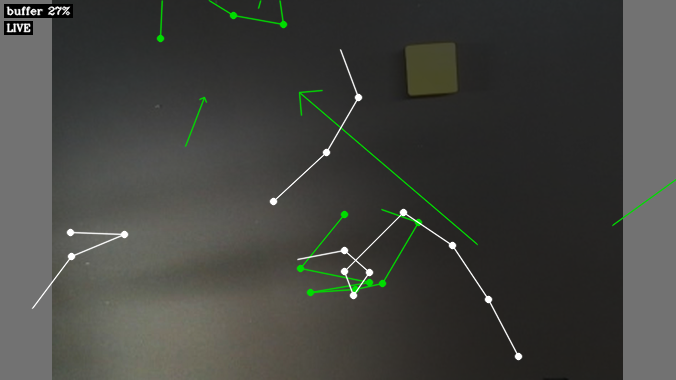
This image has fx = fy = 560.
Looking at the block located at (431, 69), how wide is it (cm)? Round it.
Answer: 5 centimetres
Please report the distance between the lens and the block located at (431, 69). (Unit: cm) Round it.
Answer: 57 centimetres
